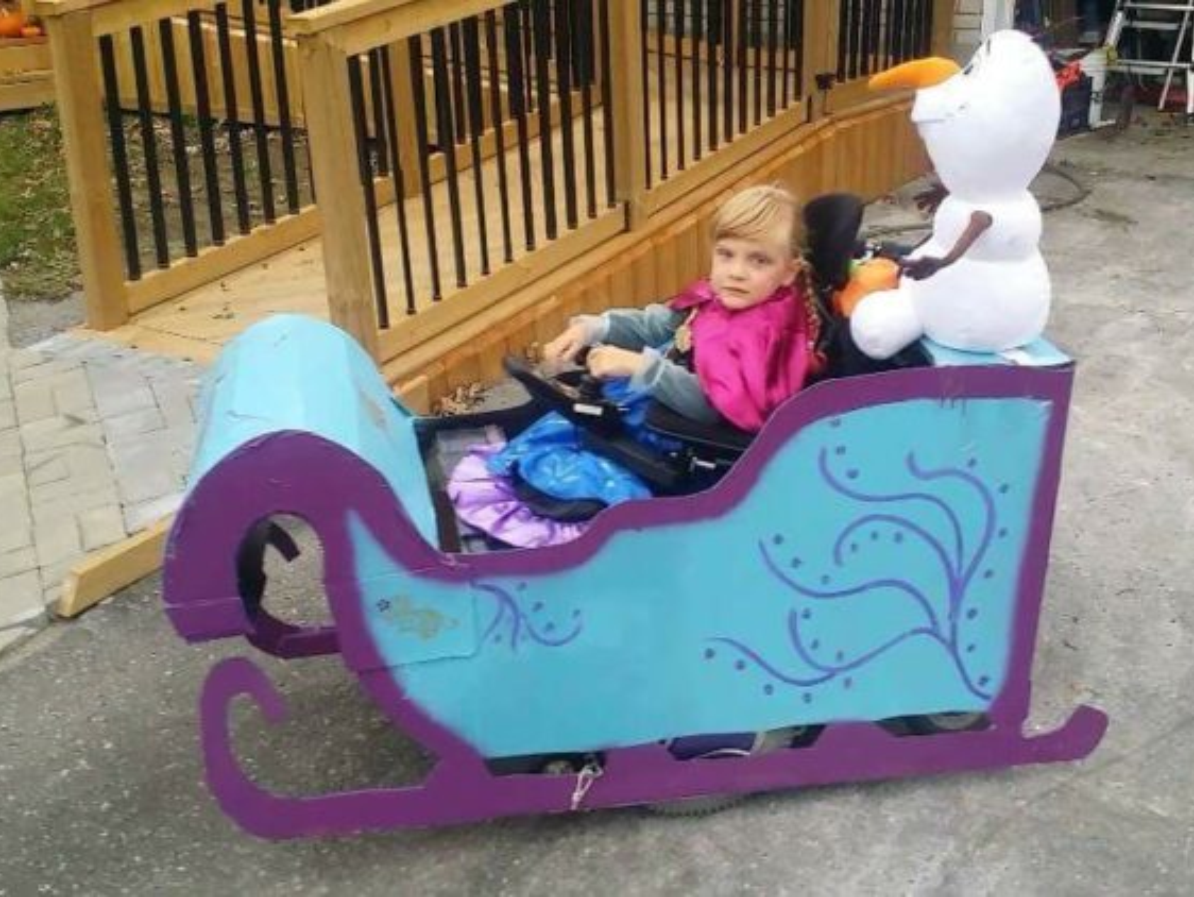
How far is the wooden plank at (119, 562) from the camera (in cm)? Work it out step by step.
Endpoints: (54, 603), (165, 539)
Real size ≈ 31.8 cm
Apparent size = √((165 − 54)² + (603 − 539)²) = 128 px
Focal length ≈ 1440 px
Distance = focal length × real size ÷ apparent size = 1440 × 31.8 ÷ 128 = 357.8 cm
